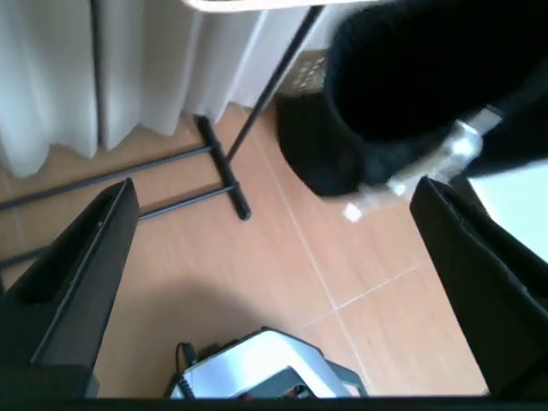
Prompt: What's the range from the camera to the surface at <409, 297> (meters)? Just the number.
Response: 1.39

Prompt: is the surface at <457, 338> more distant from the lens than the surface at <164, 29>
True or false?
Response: true

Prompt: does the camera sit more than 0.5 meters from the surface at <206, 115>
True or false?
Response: true

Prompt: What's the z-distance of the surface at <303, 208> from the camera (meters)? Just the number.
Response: 1.37

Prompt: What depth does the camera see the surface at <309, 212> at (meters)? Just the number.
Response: 1.38

